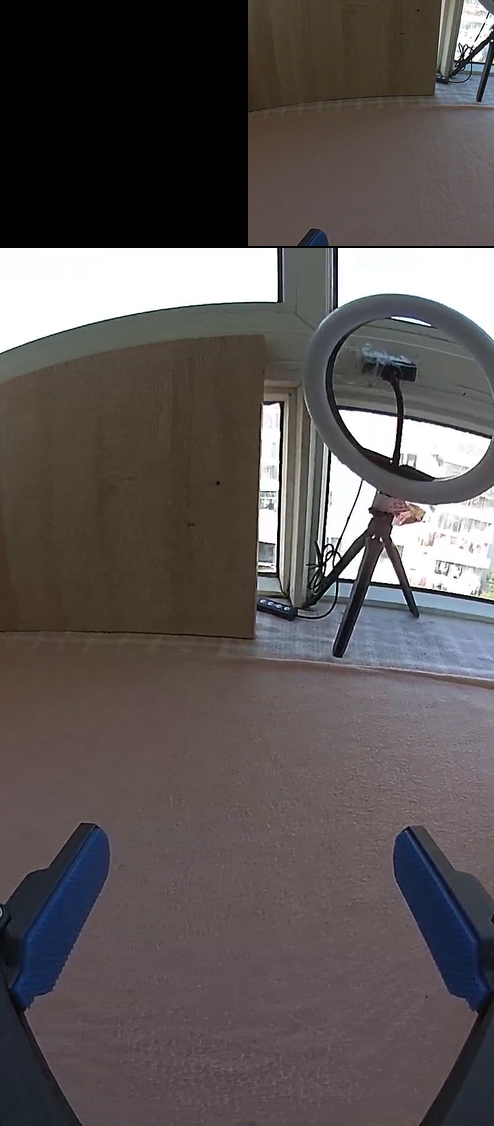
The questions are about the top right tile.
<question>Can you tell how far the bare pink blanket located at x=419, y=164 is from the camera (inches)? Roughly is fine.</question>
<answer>approx. 15 in</answer>
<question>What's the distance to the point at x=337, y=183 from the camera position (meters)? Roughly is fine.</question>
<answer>approx. 0.36 m</answer>
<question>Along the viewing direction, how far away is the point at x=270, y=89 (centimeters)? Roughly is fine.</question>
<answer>approx. 54 cm</answer>
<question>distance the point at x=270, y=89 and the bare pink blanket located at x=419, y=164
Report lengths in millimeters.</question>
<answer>approx. 414 mm</answer>
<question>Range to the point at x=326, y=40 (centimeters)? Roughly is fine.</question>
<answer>approx. 48 cm</answer>
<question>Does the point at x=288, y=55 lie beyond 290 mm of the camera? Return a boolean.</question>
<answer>true</answer>
